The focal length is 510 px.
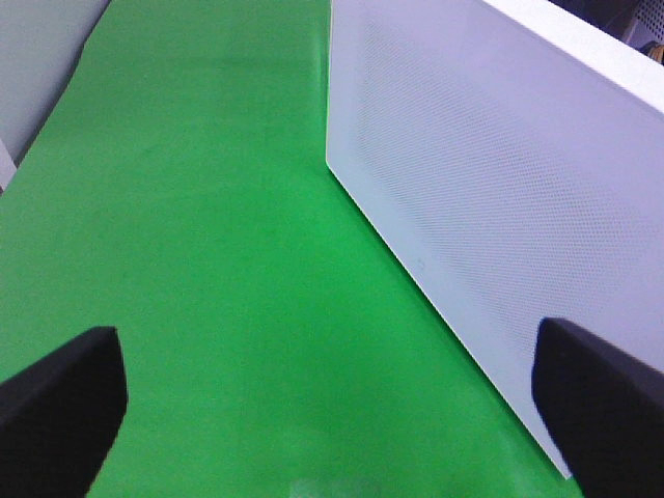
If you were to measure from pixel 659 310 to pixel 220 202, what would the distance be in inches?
14.63

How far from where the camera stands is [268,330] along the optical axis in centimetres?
40.2

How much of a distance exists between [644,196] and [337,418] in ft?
0.786

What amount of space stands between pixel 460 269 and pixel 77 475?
0.291 m

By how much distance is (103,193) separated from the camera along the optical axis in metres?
0.502

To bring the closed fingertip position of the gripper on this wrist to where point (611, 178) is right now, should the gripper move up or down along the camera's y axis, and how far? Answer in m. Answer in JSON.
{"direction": "up", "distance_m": 0.052}

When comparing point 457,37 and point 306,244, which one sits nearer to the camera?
point 457,37

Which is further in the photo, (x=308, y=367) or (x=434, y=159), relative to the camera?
(x=308, y=367)

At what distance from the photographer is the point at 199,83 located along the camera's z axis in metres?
0.628

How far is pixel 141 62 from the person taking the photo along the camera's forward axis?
0.658 metres

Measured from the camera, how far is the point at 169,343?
15.53 inches

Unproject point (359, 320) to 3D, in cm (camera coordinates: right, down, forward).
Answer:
(2.3, 7.5, 40.8)

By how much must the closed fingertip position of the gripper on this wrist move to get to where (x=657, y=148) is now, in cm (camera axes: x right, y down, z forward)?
(12.6, -6.2, 7.9)

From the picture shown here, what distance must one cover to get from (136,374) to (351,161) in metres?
0.245

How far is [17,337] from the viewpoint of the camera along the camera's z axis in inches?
15.66

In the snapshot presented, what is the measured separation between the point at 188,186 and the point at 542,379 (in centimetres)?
44.0

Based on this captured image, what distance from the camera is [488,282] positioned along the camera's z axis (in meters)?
0.331

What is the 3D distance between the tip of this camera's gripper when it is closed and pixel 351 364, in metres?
0.272

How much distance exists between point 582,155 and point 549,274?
0.074 metres

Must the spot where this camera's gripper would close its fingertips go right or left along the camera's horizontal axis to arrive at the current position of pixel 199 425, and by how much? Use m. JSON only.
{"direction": "left", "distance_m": 0.089}

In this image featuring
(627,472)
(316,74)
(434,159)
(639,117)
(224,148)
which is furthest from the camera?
(316,74)

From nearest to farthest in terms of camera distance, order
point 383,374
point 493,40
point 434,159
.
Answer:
point 493,40
point 434,159
point 383,374

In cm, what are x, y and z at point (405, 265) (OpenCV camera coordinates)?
(6.3, 3.3, 42.9)

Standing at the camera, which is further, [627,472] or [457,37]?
[457,37]

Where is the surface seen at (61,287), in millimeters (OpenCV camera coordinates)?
(-223, 51, 429)

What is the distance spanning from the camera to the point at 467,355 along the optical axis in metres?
0.389

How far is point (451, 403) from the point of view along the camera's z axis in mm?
364
